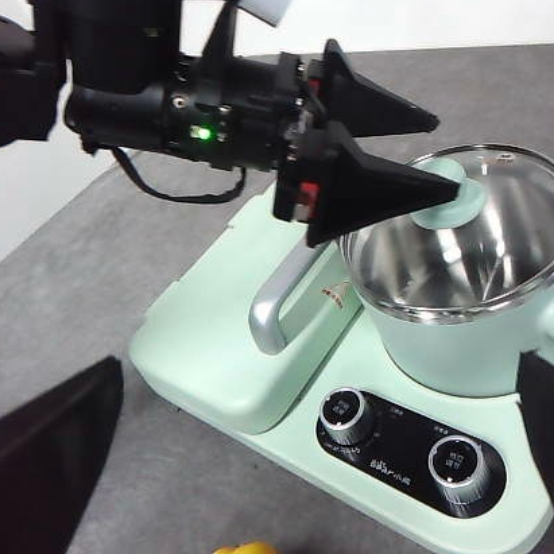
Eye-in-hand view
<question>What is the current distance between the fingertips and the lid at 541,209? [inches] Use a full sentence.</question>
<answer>The distance from the fingertips to the lid at 541,209 is 12.4 inches.</answer>
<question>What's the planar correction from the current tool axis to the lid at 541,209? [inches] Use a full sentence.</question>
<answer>The in-plane displacement from the gripper axis to the lid at 541,209 amounts to 5.7 inches to the right and 2.4 inches down.</answer>
